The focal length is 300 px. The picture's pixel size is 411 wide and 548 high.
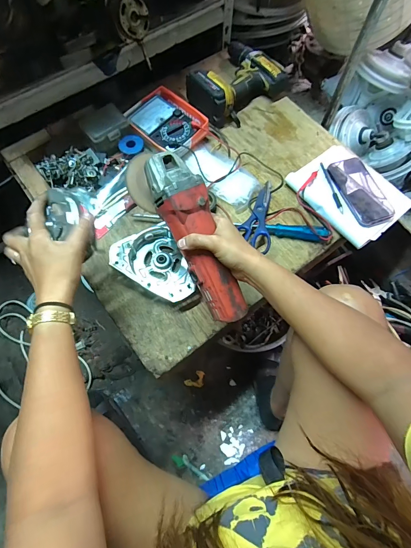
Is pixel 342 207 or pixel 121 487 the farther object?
pixel 342 207

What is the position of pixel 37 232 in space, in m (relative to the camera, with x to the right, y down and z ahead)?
(-0.224, -0.055, 0.403)

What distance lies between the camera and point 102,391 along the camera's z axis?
2.629 ft

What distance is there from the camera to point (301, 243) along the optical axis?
624 millimetres

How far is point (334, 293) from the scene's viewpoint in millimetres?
435

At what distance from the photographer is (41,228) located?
40.8cm

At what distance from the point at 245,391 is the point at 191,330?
0.362 m

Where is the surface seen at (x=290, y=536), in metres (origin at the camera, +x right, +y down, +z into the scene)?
(0.070, 0.217, 0.243)

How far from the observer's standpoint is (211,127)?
72.8 centimetres

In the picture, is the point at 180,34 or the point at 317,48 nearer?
the point at 180,34

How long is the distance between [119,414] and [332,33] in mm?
1079

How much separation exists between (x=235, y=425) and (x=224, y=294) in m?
0.503

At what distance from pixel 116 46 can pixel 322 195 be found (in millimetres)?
567

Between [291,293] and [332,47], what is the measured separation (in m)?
0.765

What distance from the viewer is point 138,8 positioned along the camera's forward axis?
0.664m

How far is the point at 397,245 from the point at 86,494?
33.31 inches

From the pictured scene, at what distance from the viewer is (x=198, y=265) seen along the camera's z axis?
431mm

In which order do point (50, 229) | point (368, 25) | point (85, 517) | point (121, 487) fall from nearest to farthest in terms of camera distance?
point (85, 517) < point (121, 487) < point (50, 229) < point (368, 25)

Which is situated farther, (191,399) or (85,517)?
(191,399)

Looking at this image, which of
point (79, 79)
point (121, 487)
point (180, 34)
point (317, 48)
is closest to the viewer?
point (121, 487)

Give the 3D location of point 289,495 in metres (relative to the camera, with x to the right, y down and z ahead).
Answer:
(0.077, 0.202, 0.270)

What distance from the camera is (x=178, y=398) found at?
813mm

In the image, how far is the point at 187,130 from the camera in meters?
0.682
